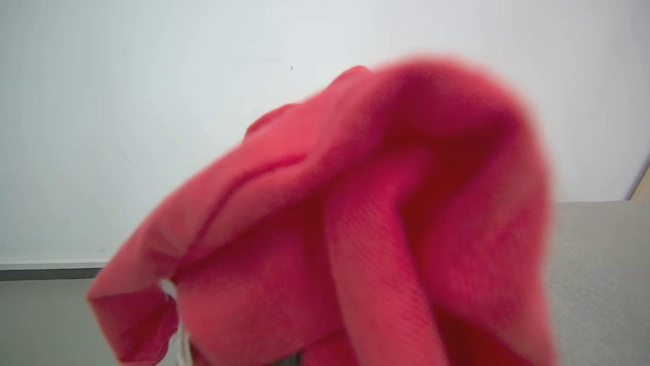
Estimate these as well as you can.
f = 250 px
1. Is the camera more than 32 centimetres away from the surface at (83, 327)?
Yes
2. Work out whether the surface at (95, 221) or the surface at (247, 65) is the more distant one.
The surface at (95, 221)
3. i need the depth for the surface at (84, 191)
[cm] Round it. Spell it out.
Sixty-one centimetres
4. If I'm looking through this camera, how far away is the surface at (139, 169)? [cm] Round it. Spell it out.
Sixty-one centimetres
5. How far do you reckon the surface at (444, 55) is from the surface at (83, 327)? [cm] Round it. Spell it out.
One hundred twelve centimetres
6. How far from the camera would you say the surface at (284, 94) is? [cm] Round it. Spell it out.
Fifty-nine centimetres
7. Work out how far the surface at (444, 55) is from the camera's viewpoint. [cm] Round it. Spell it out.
Sixty centimetres
